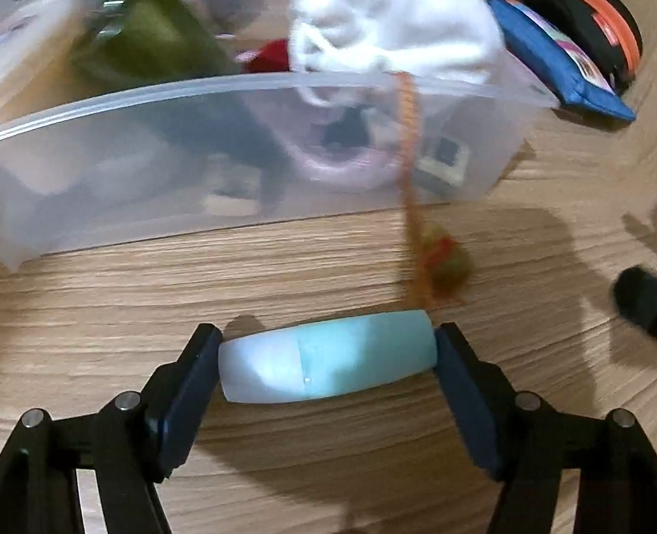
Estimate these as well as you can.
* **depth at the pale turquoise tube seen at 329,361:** 10.6 centimetres.
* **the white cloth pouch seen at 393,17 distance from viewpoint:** 10.6 centimetres.
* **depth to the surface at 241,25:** 19.9 centimetres.
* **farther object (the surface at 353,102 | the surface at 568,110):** The surface at 568,110.
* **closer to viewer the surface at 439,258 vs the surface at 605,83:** The surface at 439,258.
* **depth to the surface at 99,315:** 12.3 centimetres.
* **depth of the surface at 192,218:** 14.0 centimetres.
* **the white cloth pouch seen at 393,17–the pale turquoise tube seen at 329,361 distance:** 12.2 centimetres.
